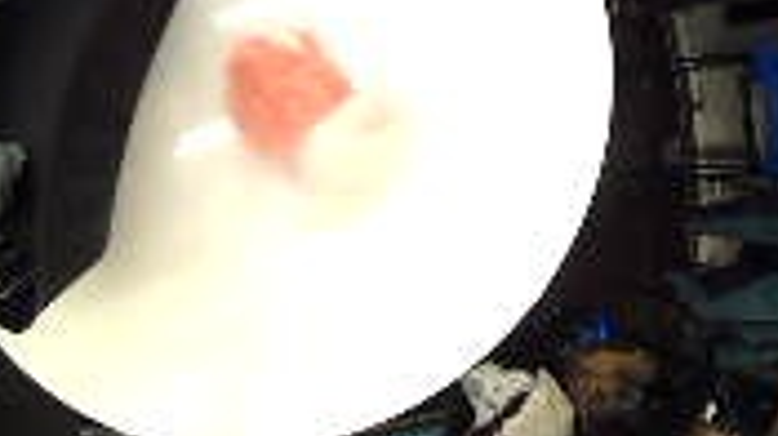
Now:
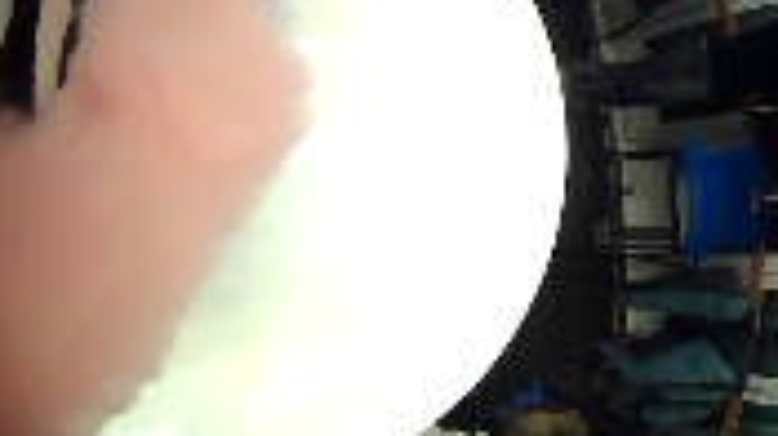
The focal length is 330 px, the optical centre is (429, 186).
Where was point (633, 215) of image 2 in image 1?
[704, 131]
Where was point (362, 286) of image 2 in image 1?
[347, 227]
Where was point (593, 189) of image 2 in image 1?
[657, 102]
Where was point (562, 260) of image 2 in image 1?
[632, 180]
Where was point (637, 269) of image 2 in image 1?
[711, 191]
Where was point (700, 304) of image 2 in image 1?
[777, 232]
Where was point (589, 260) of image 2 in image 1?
[658, 181]
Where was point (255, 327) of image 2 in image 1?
[228, 282]
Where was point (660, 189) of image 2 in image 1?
[730, 102]
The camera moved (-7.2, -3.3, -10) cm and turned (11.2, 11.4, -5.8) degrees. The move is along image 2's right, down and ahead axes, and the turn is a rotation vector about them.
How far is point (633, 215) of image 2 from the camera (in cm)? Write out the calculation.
In image 1: (704, 131)
Lens distortion: too large to triangulate
Depth ≈ 235.8 cm
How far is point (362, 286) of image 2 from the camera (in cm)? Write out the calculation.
In image 1: (347, 227)
Lens distortion: small
Without the rotation = (347, 227) rotated by (-11.2, -11.4, 5.8) degrees = (259, 288)
Disparity in x = 259 − 362 = -103 px
Pixels from centre = 259 − 429 = -170 px
Depth = (focal length × move right − pixels from centre × move ahead) / disparity = (330 × (-7.2) − (-170) × (-10)) / (-103) = (-2376 − 1700) / (-103) = -4076 / (-103) = 39.6 cm
